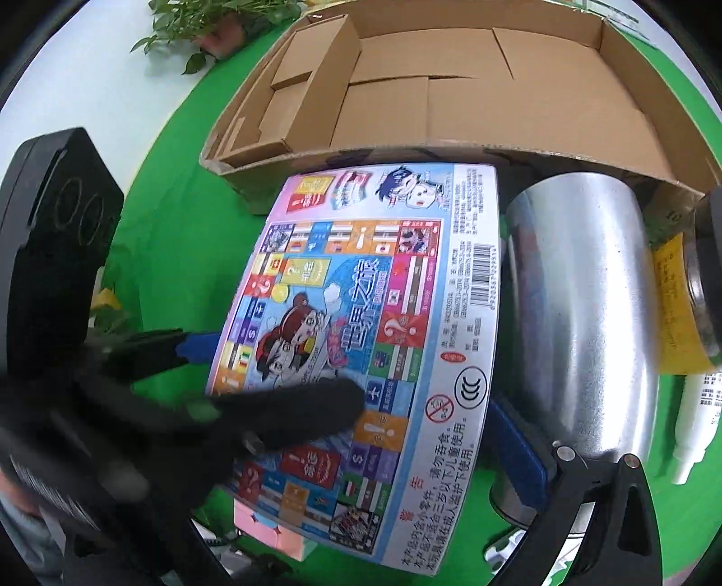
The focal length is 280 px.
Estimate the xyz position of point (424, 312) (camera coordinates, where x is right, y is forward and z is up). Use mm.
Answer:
(22, 104, 1)

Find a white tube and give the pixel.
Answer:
[697, 428]

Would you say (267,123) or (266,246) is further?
(267,123)

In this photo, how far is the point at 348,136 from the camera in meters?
0.225

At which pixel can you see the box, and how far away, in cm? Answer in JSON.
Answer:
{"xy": [375, 325], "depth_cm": 10.8}

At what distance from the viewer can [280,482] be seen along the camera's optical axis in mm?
100

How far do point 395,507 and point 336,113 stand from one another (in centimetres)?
31.8

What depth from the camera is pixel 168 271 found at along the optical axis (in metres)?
0.311

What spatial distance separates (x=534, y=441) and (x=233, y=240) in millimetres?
309

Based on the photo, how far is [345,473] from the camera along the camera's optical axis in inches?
3.70

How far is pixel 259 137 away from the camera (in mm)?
250

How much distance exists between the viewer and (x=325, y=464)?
0.319ft

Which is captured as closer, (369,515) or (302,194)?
(369,515)

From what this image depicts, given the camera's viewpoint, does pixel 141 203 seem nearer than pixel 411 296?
No

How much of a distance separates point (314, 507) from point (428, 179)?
0.156 m

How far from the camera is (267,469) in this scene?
0.104 meters

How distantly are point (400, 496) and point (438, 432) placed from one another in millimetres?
28

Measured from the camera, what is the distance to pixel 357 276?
0.118 metres

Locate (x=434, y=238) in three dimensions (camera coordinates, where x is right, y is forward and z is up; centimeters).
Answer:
(2.9, 11.1, 3.2)
